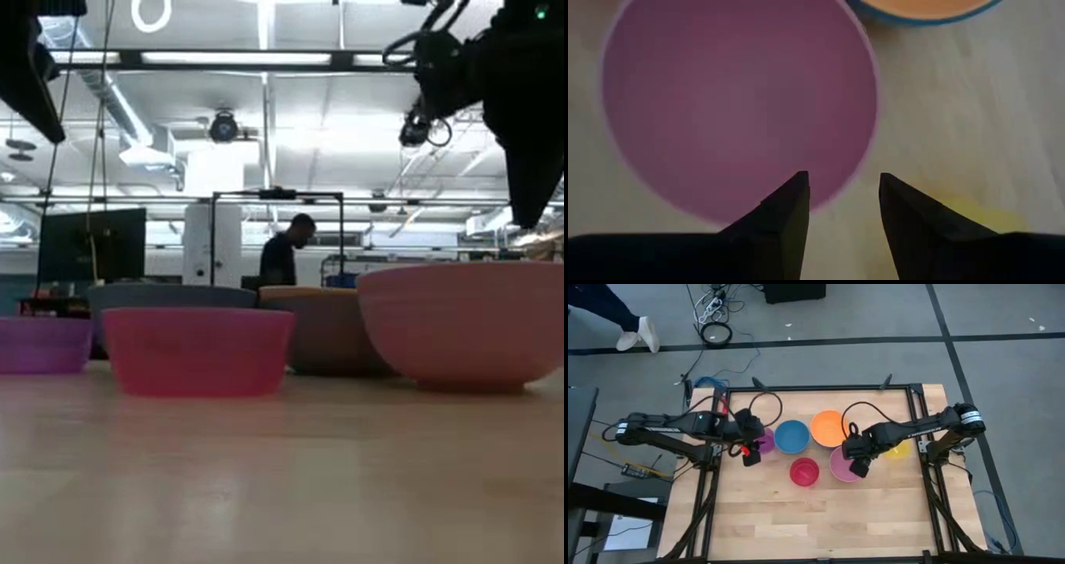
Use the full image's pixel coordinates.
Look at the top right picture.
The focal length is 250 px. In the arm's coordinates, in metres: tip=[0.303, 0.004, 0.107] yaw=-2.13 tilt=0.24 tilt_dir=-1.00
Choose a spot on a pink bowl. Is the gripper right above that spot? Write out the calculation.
Pink bowl: at (735, 101)
Spot straight below the gripper: (817, 146)
Error right in the picture: about -0.065 m
Error up in the picture: about 0.036 m
Picture right, in the arm's axes = (cos(yaw), sin(yaw)) = (cos(-2.13), sin(-2.13)) = (-0.531, -0.848)
Picture up, in the arm's axes = (-sin(yaw), cos(yaw)) = (0.848, -0.531)
Move = error right * picture right + error up * picture up = -0.065 * (-0.531, -0.848) + 0.036 * (0.848, -0.531) = (0.065, 0.036) m
New position = tip + move = (0.303, 0.004) + (0.065, 0.036) = (0.368, 0.040) m
Length of the move = sqrt(0.065^2 + 0.036^2) = 0.074 m
Lined up (within 0.02 m)? 0.074 >= 0.02, so no
